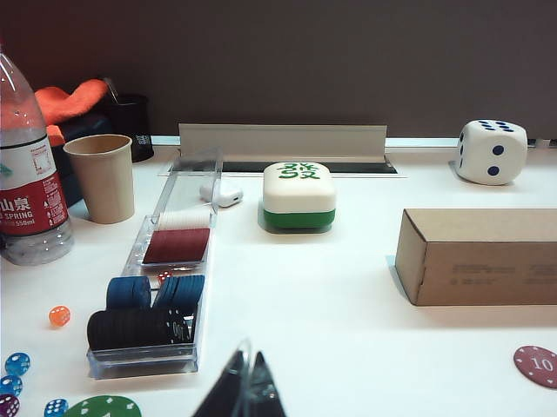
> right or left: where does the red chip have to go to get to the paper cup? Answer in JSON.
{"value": "left"}
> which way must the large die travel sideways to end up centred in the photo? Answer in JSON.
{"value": "left"}
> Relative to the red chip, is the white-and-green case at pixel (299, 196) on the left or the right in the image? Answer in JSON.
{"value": "left"}
